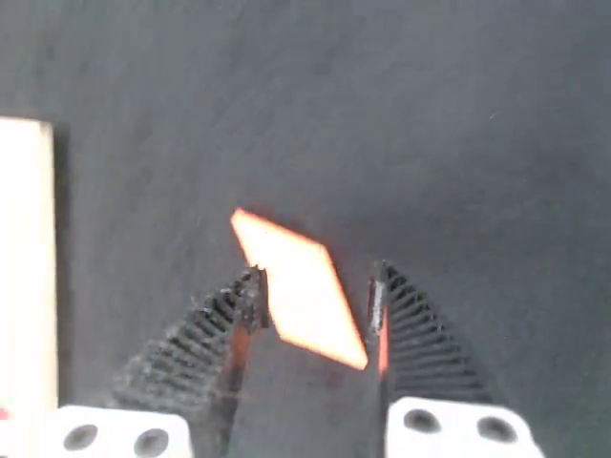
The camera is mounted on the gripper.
Measured in 3D, the distance from point (276,337) to point (195,281) is 3.8 cm.
The depth of point (195,281) is 16.2 cm.
The range from the camera to point (433,70) is 16.0 cm.
Point (564,126) has a depth from the camera of 16.5 cm.
distance from point (471,80) to point (433,70) is roughly 1.5 cm
Looking through the camera, point (276,337) is about 16.6 cm away.
The estimated depth of point (354,93) from the camera is 15.9 cm.
Straight-line distance, point (604,364) to point (564,126): 9.7 cm.
